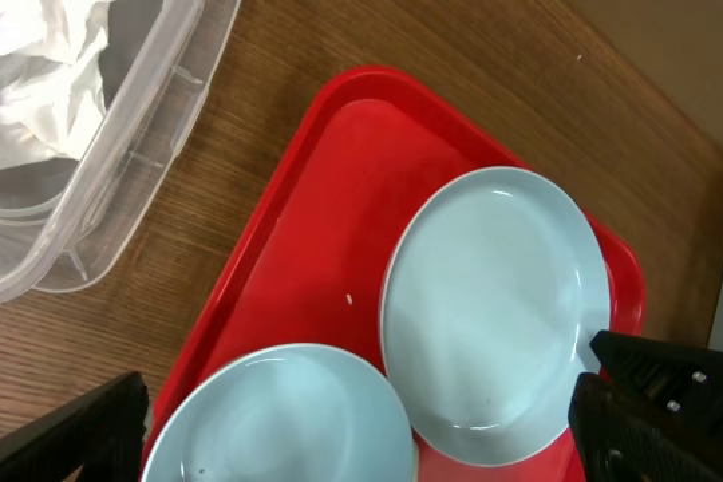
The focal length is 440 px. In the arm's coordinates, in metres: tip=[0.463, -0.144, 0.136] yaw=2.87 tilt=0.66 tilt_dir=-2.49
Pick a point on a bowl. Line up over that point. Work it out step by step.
Bowl: pixel (494, 295)
Spot straight below the gripper: (243, 321)
Gap right in the picture ≈ 0.166 m
Gap up in the picture ≈ 0.011 m
Picture right, in the arm's axes = (cos(yaw), sin(yaw)) = (cos(2.87), sin(2.87)) = (-0.963, 0.268)
Picture up, in the arm's axes = (-sin(yaw), cos(yaw)) = (-0.268, -0.963)
Move = gap right * picture right + gap up * picture up = 0.166 * (-0.963, 0.268) + 0.011 * (-0.268, -0.963) = (-0.163, 0.034) m
Goal = tip + move = (0.463, -0.144) + (-0.163, 0.034) = (0.300, -0.110) m
Length of the move = sqrt((-0.163)^2 + 0.034^2) = 0.167 m
Lined up to begin with (within 0.02 m)? 0.167 >= 0.02, so no
